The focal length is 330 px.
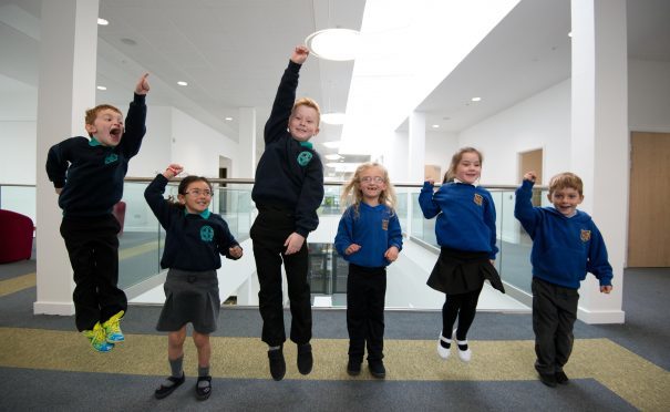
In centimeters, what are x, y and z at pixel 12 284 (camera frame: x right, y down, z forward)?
(-377, 91, 384)

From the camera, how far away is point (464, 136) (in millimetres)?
11961

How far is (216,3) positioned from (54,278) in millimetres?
3617

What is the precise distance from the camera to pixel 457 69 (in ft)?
20.6

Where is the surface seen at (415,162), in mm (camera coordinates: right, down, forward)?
(2330, -1261, 9469)

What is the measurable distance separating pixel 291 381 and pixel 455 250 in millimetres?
1263

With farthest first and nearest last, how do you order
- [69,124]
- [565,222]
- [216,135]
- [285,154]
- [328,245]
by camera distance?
1. [216,135]
2. [328,245]
3. [69,124]
4. [565,222]
5. [285,154]

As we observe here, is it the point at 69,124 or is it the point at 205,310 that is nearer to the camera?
the point at 205,310

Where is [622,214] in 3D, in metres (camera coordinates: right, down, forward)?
(2.54, 0.07, 2.90)

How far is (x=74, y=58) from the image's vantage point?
2818 millimetres

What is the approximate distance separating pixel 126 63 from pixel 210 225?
6.12 metres

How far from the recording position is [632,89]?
562cm

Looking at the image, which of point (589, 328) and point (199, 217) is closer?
point (199, 217)

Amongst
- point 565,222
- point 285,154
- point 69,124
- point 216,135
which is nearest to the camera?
point 285,154

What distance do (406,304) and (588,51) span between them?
5.91 m

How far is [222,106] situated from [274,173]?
8.77 meters

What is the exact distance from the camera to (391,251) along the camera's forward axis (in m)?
1.90

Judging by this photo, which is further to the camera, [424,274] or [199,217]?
[424,274]

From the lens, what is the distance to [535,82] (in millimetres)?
6934

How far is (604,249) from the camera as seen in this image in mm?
2047

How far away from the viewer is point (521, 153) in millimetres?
8562

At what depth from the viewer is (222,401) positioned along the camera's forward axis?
5.74ft

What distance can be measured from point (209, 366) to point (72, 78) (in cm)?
267
